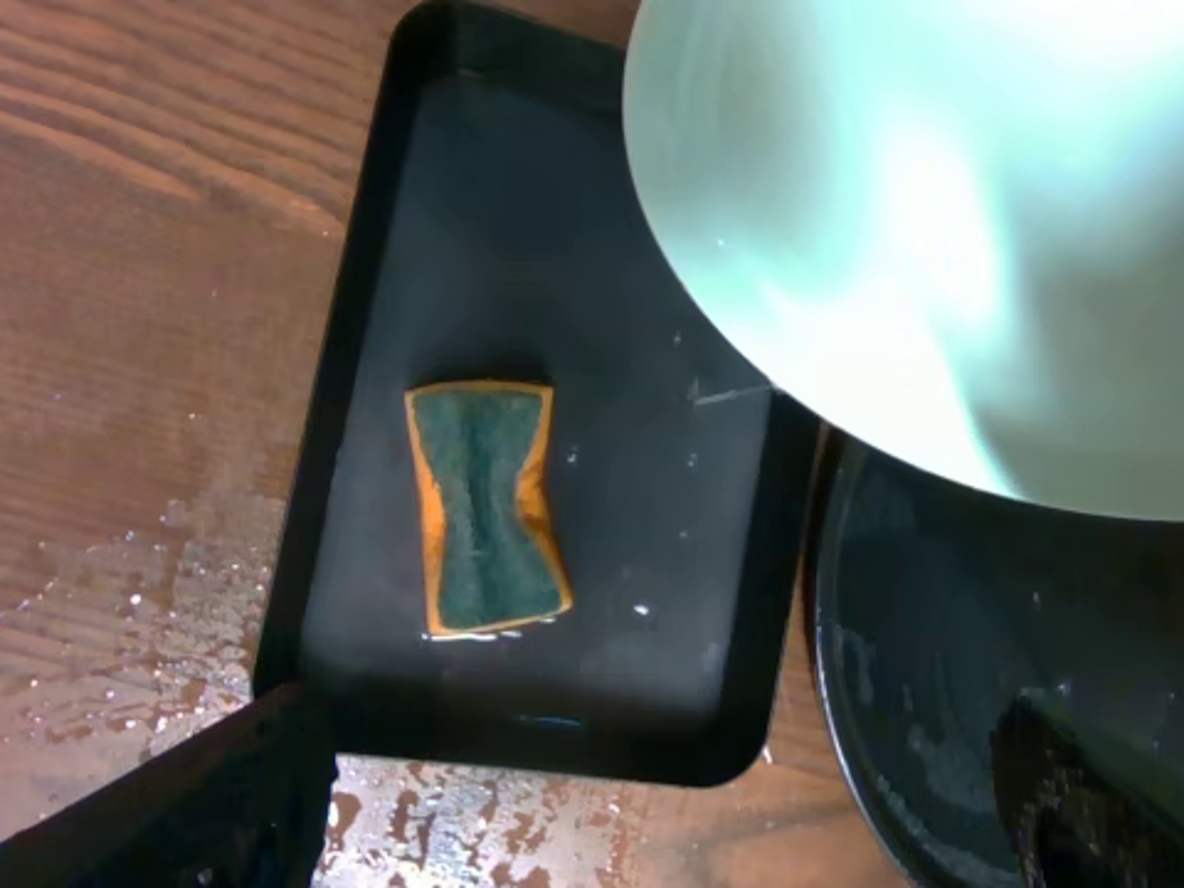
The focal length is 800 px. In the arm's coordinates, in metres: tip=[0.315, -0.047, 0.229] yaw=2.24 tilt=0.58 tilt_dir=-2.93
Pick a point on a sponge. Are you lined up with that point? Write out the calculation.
Sponge: pixel (497, 588)
Going straight down, the gripper lands at: (500, 567)
Error right in the image ≈ -0.001 m
Error up in the image ≈ -0.007 m
Image right, in the arm's axes = (cos(yaw), sin(yaw)) = (cos(2.24), sin(2.24)) = (-0.620, 0.784)
Image up, in the arm's axes = (-sin(yaw), cos(yaw)) = (-0.784, -0.620)
Move = error right * image right + error up * image up = -0.001 * (-0.620, 0.784) + (-0.007) * (-0.784, -0.620) = (0.006, 0.004) m
Target = tip + move = (0.315, -0.047) + (0.006, 0.004) = (0.321, -0.043) m
Distance to move = sqrt(0.006^2 + 0.004^2) = 0.007 m
Lined up (within 0.02 m)? 0.007 < 0.02, so yes
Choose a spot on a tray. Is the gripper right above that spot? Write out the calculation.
Tray: pixel (506, 282)
Going straight down, the gripper lands at: (500, 567)
Error right in the image ≈ 0.002 m
Error up in the image ≈ 0.113 m
Image right, in the arm's axes = (cos(yaw), sin(yaw)) = (cos(2.24), sin(2.24)) = (-0.620, 0.784)
Image up, in the arm's axes = (-sin(yaw), cos(yaw)) = (-0.784, -0.620)
Move = error right * image right + error up * image up = 0.002 * (-0.620, 0.784) + 0.113 * (-0.784, -0.620) = (-0.090, -0.068) m
Target = tip + move = (0.315, -0.047) + (-0.090, -0.068) = (0.225, -0.115) m
Distance to move = sqrt((-0.090)^2 + (-0.068)^2) = 0.113 m
Lined up (within 0.02 m)? 0.113 >= 0.02, so no
